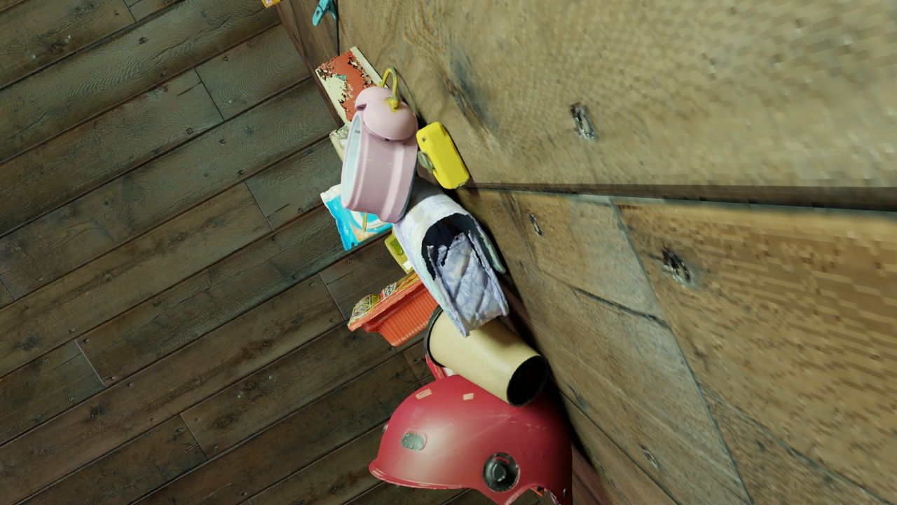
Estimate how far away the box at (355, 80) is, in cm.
78.9
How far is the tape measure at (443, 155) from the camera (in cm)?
56.4
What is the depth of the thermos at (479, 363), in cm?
71.9
